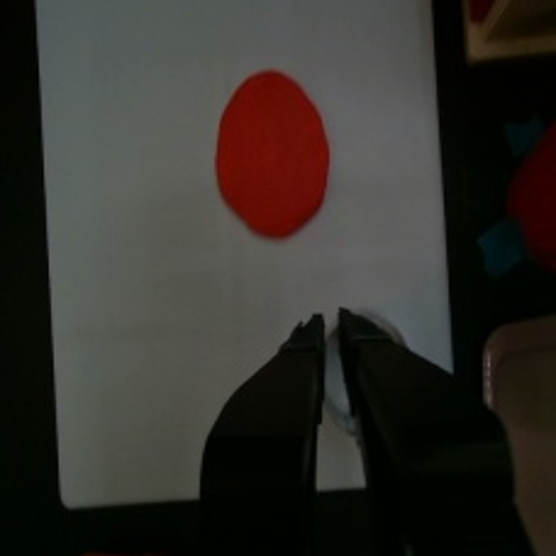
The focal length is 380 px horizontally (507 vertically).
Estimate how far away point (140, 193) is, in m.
0.26
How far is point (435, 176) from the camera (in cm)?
25.6
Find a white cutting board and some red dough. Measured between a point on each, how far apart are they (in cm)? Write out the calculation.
White cutting board: at (164, 303), depth ≈ 25.7 cm
Red dough: at (271, 149), depth ≈ 25.4 cm
Gap across the image ≈ 10.6 cm
Depth gap = 25.7 - 25.4 = 0.3 cm
Distance = √(gap across the image² + depth gap²) = √(10.6² + 0.3²) = 10.6 cm
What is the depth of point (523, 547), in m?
0.07
